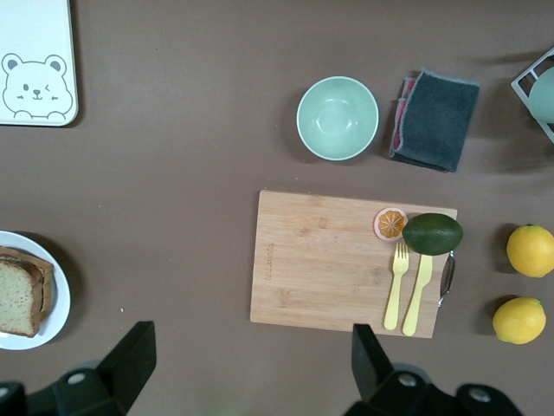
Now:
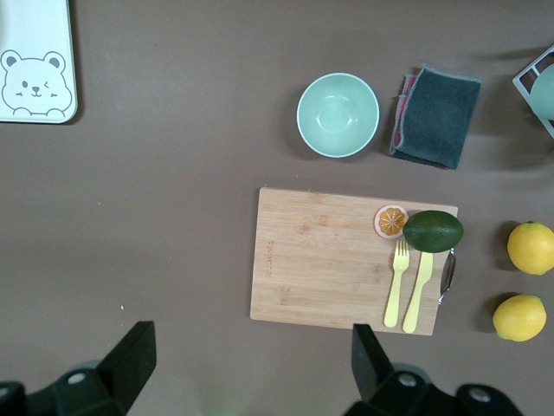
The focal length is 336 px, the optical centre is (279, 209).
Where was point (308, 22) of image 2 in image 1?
[308, 26]
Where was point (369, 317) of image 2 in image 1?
[368, 320]
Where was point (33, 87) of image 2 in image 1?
[34, 91]
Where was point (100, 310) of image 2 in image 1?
[100, 313]
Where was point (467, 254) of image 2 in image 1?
[466, 256]
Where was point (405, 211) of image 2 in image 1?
[405, 214]
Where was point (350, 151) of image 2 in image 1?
[349, 154]
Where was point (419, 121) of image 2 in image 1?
[418, 124]
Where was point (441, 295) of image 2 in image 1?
[441, 298]
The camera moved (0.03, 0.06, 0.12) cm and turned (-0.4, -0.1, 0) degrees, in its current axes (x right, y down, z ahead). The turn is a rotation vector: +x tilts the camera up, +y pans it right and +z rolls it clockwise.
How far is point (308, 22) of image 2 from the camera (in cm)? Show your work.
Match in image 1: (308, 26)
Lens distortion: small
Without the rotation = (308, 26) rotated by (0.4, 0.1, 0) degrees = (309, 23)
Shift in x = 309 - 308 = 1 px, too small to triangulate
Depth ~ 51.2 cm
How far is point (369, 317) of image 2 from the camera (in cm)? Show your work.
Match in image 1: (368, 320)
Lens distortion: small
Without the rotation = (368, 320) rotated by (0.4, 0.1, 0) degrees = (368, 317)
Shift in x = 368 - 369 = -1 px, too small to triangulate
Depth ~ 58.9 cm
